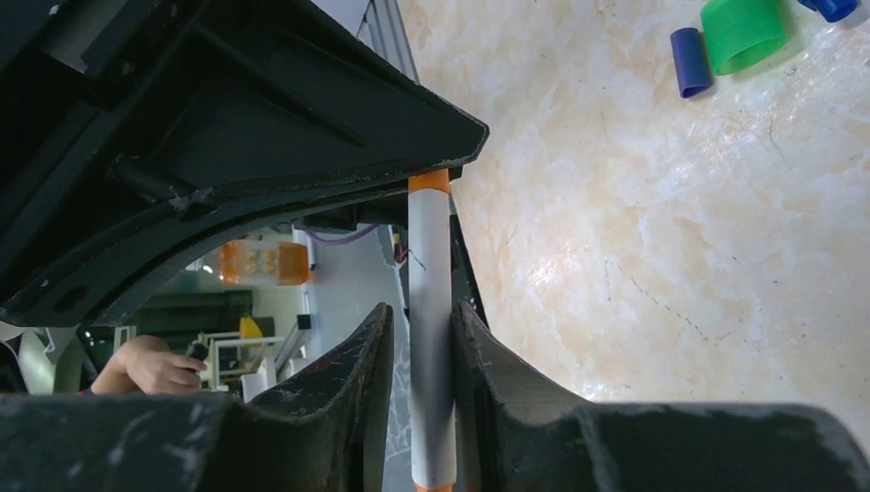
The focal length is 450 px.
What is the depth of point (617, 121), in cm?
24.9
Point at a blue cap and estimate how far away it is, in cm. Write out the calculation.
Pixel: (686, 43)
Endpoints: (683, 29), (698, 93)
Apparent size = sqrt((698 - 683)^2 + (93 - 29)^2) = 66 px
Physical size ≈ 3.1 cm
Distance from the camera = focal length * physical size / apparent size = 450 * 3.1 / 66 = 21.1 cm
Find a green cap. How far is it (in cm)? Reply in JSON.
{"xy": [744, 31], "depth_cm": 17.9}
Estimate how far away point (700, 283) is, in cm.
20.8
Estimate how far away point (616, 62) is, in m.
0.250
